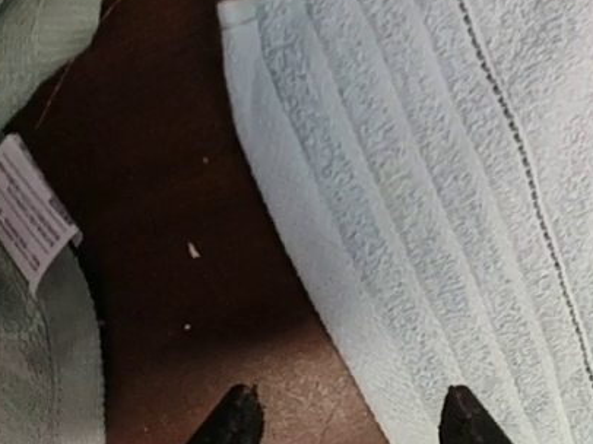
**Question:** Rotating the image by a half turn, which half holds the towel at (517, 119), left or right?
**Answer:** Left.

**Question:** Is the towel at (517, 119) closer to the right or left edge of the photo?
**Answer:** Right.

